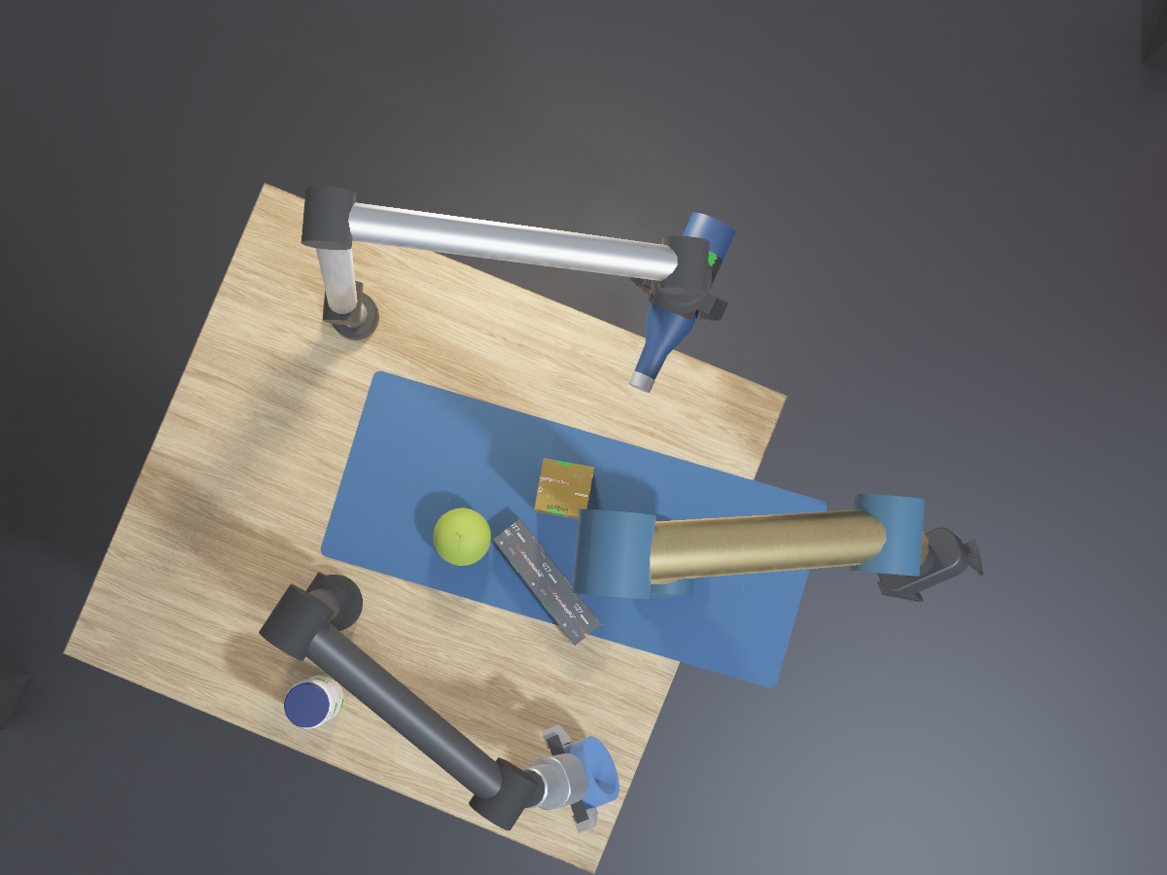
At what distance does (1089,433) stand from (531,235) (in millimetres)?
1829

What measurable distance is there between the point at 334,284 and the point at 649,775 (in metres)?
1.501

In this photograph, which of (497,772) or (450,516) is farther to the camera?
(450,516)

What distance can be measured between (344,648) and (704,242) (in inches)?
25.31

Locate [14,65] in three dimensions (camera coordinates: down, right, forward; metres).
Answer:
(-0.708, -1.084, 3.500)

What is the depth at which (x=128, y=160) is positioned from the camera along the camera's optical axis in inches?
137.31

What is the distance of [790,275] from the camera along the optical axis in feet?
11.403

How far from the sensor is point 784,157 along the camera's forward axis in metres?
3.491

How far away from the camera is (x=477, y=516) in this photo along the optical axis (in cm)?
260.5

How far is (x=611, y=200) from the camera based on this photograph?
3485 mm

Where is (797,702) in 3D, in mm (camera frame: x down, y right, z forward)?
(493, 399, 3420)

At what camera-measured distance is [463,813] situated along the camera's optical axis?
2.632 m

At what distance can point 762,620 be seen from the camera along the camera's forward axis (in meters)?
2.651

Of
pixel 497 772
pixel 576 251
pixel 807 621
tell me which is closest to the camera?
pixel 576 251

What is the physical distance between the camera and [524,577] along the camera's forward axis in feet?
8.589

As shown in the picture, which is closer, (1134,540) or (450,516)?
(450,516)

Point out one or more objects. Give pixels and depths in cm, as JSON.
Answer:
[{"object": "jar", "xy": [313, 701], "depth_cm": 249.5}]

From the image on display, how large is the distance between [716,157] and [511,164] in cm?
39.0
